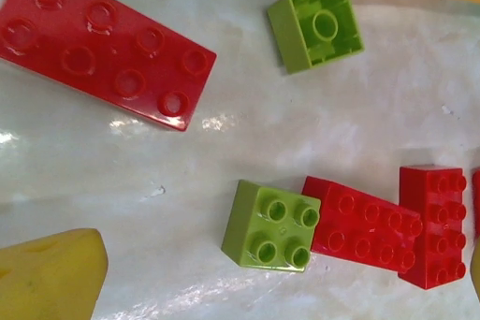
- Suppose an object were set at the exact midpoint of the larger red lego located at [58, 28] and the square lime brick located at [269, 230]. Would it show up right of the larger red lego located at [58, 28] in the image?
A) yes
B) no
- A)
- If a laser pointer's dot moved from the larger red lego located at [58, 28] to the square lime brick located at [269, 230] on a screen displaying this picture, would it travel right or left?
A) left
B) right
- B)
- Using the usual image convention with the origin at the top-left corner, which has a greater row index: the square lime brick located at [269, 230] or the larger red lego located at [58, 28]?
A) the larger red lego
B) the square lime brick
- B)
